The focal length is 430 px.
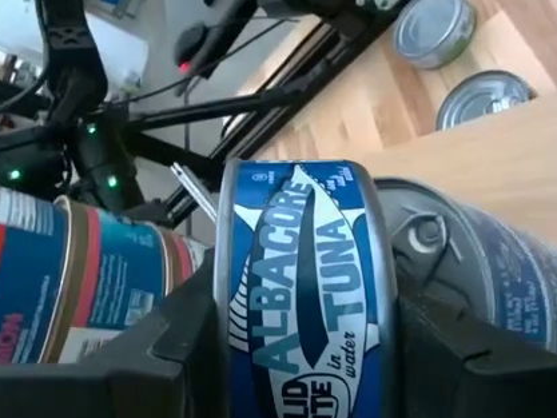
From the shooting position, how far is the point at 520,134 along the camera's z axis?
9.61 inches

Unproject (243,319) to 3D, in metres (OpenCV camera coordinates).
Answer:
(-0.007, 0.021, 0.084)

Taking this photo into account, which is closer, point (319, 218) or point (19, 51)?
point (319, 218)

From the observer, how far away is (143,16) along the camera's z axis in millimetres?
5072

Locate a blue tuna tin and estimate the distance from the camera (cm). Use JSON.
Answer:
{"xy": [307, 246], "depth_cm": 8.8}

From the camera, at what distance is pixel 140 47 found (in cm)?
457.9

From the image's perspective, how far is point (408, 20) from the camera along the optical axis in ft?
1.65

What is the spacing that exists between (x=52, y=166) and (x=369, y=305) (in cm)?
41.4

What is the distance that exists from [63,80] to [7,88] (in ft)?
0.81

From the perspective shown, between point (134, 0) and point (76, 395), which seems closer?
point (76, 395)

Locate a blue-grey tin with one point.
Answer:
[501,285]

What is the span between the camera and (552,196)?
0.22 metres

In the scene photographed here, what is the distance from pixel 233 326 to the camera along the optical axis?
84 mm

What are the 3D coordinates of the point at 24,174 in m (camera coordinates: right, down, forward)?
(-0.245, -0.033, 0.404)

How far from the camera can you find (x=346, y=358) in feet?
0.28

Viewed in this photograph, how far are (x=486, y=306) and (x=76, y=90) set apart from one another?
0.41 metres

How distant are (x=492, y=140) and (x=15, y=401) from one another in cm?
27.1

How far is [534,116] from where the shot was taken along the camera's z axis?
0.24 m

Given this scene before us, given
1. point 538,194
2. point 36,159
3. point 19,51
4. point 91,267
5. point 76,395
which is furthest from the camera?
point 19,51
